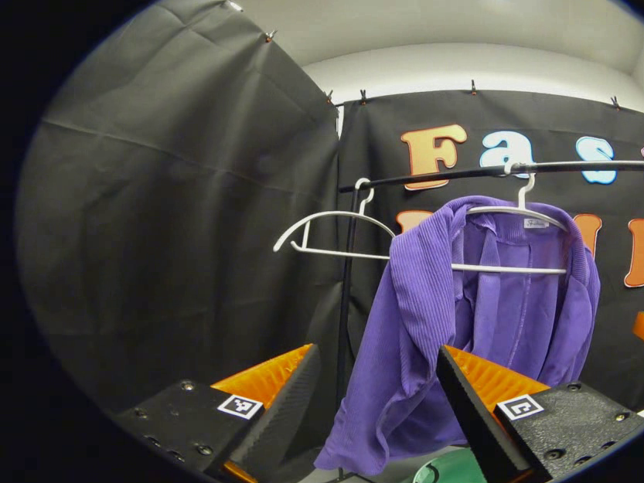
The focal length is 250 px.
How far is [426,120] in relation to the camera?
734mm

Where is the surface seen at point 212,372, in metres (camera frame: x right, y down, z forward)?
(-0.292, 0.357, 0.486)

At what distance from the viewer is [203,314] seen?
504 millimetres

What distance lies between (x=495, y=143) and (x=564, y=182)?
27.7 centimetres

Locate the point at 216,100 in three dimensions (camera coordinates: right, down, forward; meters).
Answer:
(-0.298, -0.389, 0.491)

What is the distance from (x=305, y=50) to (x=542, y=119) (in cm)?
140.4

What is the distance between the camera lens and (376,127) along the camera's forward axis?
82.4cm

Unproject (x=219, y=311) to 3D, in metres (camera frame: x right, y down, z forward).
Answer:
(-0.255, 0.188, 0.542)

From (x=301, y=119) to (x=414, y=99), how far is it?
43.9 centimetres

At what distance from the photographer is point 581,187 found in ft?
1.383

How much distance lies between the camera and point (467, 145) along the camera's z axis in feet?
2.141

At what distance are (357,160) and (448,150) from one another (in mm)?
344

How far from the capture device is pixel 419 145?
75.2 centimetres

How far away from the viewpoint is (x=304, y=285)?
2.664ft

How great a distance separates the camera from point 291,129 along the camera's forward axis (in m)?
0.744

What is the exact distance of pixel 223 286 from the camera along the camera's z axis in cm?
55.9

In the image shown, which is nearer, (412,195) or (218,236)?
(218,236)

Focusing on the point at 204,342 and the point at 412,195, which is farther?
the point at 412,195

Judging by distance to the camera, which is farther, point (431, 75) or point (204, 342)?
point (431, 75)

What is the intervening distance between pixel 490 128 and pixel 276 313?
0.968 m

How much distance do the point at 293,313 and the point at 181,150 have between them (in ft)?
2.003
